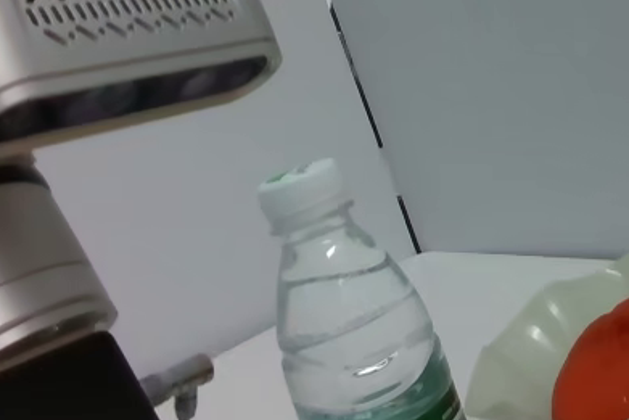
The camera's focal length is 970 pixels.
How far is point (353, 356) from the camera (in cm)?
34.7
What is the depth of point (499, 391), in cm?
43.8
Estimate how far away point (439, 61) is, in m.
0.803
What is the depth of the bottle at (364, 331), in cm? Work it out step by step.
Actual size ≈ 5.6 cm
Edge pixels: (281, 360), (427, 310)
Size in pixels = √((427 - 281)² + (360 - 310)²) = 154 px
Distance from the camera = focal length × actual size / size in pixels = 970 × 5.6 / 154 = 35.3 cm
